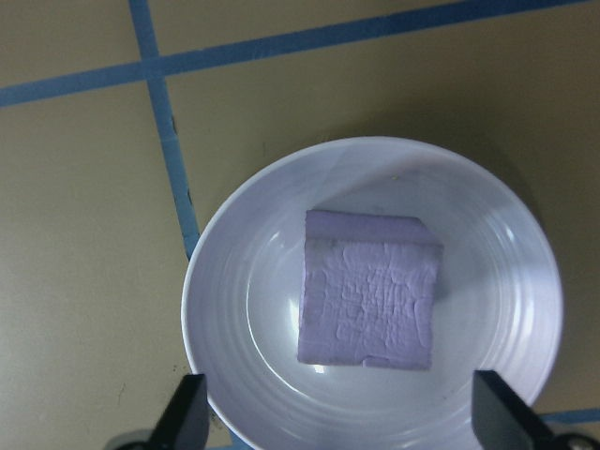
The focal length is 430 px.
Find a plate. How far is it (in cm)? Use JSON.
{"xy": [499, 297], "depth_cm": 25.0}
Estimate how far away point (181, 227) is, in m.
0.263
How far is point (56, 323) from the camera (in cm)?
28.3
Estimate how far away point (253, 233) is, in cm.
24.4
